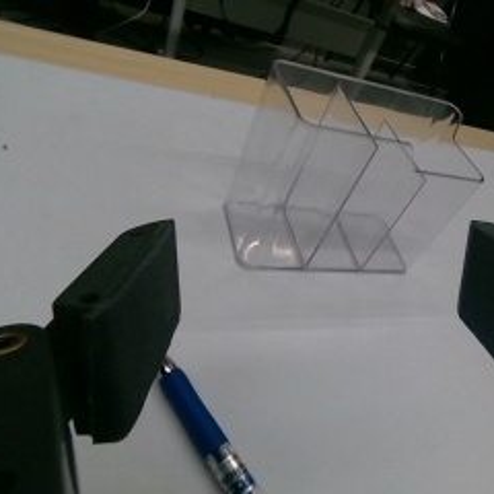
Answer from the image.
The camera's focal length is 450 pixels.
**Does the organizer at pixel (357, 175) exceed the width that fits between gripper fingers opened to 0.07 meters? Reply YES or NO.**
YES

**Up or down in the image: which way must the pen at pixel (208, 437) move to reach the organizer at pixel (357, 175)?**
up

**Across the image, toward the organizer at pixel (357, 175), which way does the pen at pixel (208, 437) need to go? Left or right?**
right

